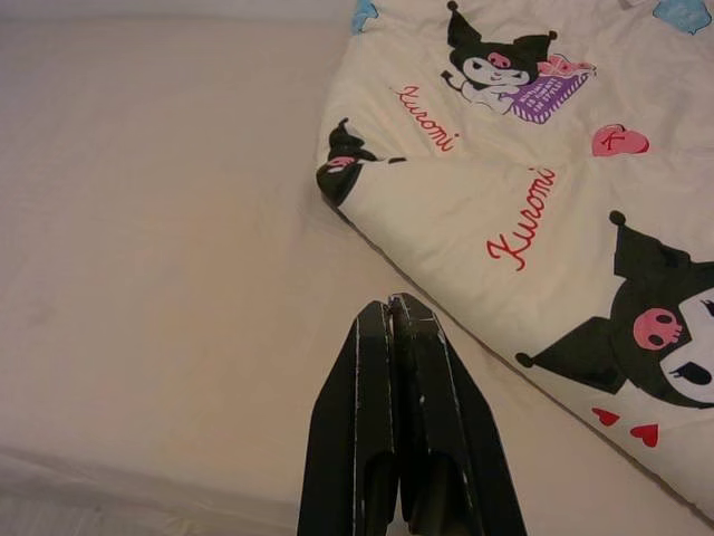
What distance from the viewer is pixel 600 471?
444 mm

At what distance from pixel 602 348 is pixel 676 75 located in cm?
52.1

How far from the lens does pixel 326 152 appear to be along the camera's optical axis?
65.5cm

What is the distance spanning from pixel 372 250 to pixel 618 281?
0.918 feet

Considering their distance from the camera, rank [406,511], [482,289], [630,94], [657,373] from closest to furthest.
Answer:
1. [406,511]
2. [657,373]
3. [482,289]
4. [630,94]

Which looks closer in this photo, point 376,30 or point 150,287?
point 150,287

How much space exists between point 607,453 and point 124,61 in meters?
0.993

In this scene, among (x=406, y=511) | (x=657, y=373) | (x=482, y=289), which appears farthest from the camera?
(x=482, y=289)

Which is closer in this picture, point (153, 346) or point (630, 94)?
point (153, 346)

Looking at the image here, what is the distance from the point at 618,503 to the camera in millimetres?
430

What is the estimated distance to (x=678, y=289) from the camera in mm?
436

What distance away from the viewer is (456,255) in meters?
0.502

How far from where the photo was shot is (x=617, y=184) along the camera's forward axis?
0.536 meters

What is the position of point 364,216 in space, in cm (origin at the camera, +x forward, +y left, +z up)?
(56.3, -0.5, 6.3)

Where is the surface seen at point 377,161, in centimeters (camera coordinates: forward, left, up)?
(56.3, -2.1, 13.0)

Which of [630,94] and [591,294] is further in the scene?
[630,94]

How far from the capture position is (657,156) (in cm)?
56.5

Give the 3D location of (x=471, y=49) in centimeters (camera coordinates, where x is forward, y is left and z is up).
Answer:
(78.2, -18.9, 37.0)

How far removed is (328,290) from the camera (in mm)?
561

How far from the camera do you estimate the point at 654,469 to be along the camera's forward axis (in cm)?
41.5

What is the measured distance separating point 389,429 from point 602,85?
2.631 feet

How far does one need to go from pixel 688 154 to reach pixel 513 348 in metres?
0.349

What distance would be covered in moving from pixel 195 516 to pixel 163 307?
0.229 meters
